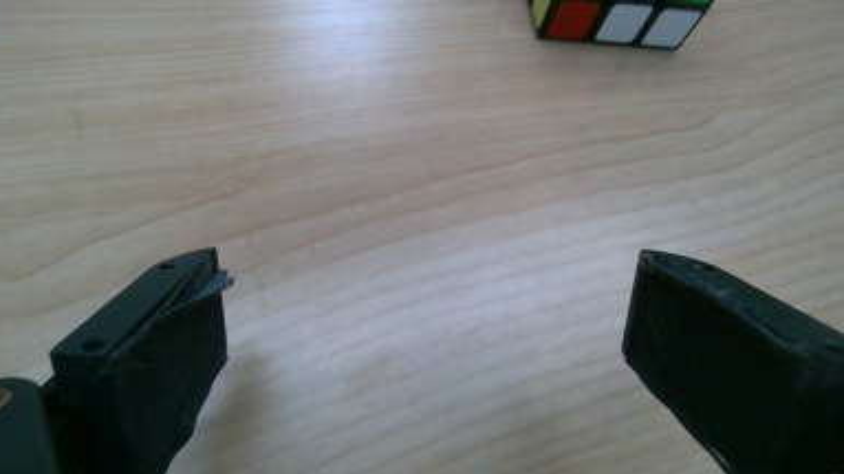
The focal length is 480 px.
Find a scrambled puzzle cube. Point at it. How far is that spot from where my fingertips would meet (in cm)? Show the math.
Where the fingertips would meet: at (419, 273), depth: about 11.2 cm
Scrambled puzzle cube: at (629, 23), depth: about 17.1 cm
Forward = object depth - fingertip depth = 17.1 - 11.2 = 5.9 cm
Right of the fingertips: about 8.1 cm
Down from the fingertips: about -8.9 cm
Straight-line distance = sqrt(forward^2 + right^2 + down^2) = sqrt(5.9^2 + 8.1^2 + (-8.9)^2) = 13.4 cm
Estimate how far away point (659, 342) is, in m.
0.07
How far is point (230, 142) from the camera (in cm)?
14.6
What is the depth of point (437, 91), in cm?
16.3
